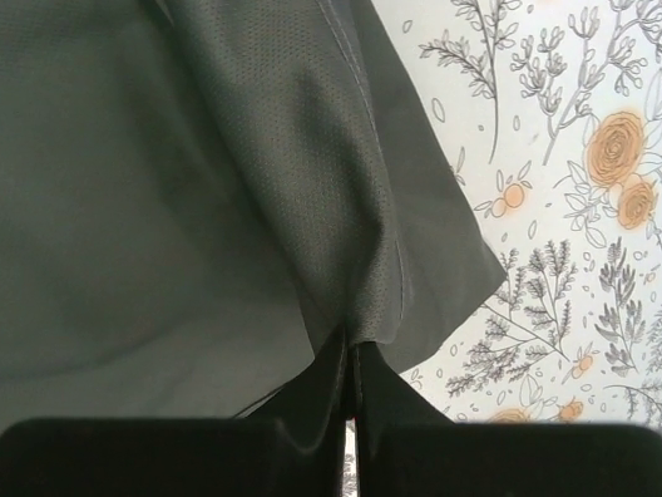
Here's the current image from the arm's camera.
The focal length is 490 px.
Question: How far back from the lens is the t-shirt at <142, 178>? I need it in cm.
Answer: 18.4

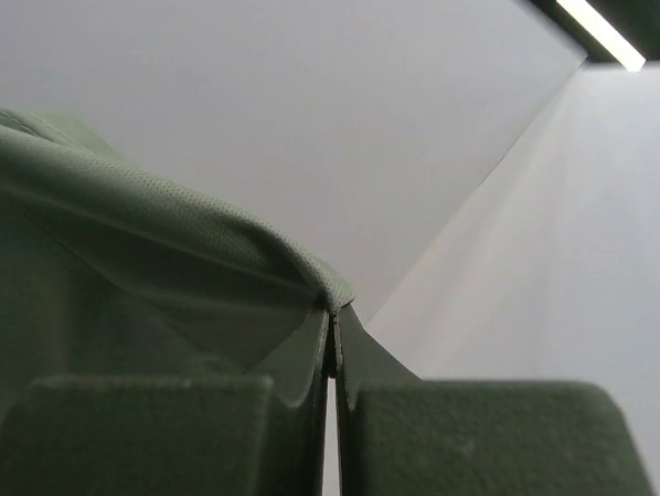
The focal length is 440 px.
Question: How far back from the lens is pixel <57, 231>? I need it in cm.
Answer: 14.4

